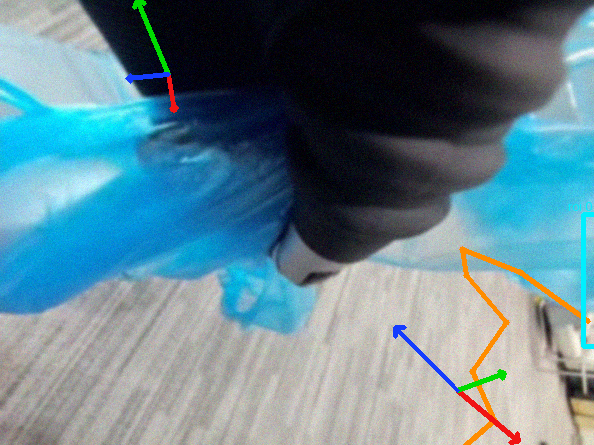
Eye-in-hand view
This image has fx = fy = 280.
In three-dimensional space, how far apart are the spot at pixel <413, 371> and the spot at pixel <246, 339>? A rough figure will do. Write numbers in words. Nine hundred three millimetres
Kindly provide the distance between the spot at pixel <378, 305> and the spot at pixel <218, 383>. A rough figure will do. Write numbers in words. Six hundred eighty-seven millimetres
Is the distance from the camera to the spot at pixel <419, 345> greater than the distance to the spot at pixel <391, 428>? Yep
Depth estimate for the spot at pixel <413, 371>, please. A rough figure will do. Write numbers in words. One thousand two hundred sixty-eight millimetres
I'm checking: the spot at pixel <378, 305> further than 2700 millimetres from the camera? Nope
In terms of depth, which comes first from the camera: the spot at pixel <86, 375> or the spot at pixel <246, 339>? The spot at pixel <86, 375>
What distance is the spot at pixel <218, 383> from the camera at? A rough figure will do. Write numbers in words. Six hundred seventy-eight millimetres
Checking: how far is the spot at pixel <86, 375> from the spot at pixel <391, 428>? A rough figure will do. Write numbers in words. One thousand seventy-three millimetres
